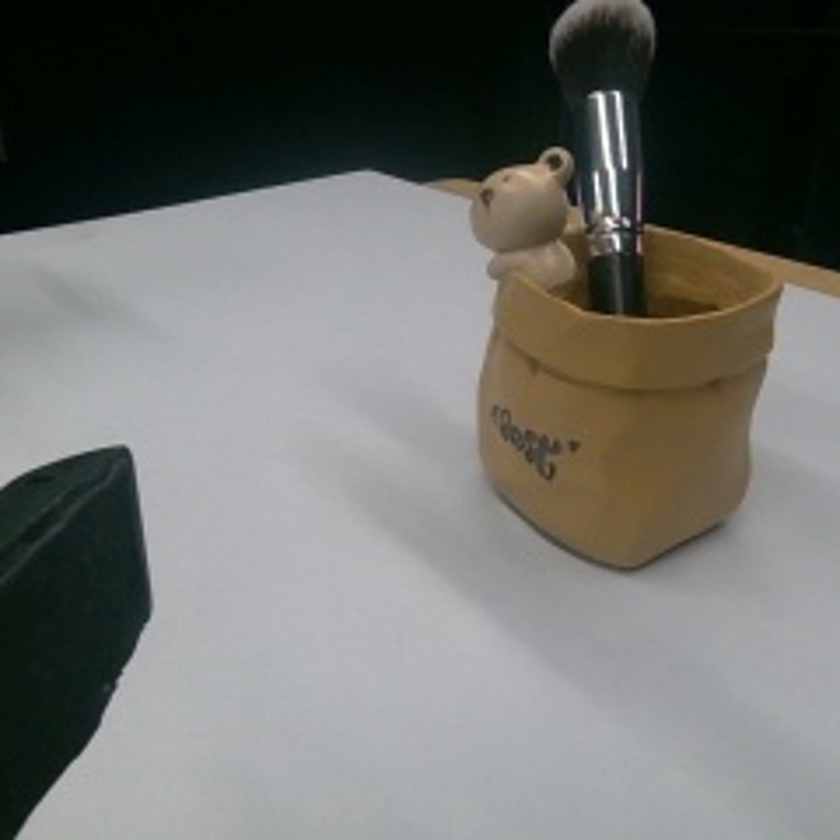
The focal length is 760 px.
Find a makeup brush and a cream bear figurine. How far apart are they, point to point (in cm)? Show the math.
Makeup brush: at (600, 78), depth ≈ 22.8 cm
Cream bear figurine: at (523, 208), depth ≈ 20.1 cm
Gap in the image plane ≈ 5.3 cm
Depth gap = 22.8 - 20.1 = 2.7 cm
Total distance = √(gap in the image plane² + depth gap²) = √(5.3² + 2.7²) = 5.9 cm
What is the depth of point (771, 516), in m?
0.239
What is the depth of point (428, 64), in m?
1.258
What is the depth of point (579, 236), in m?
0.238
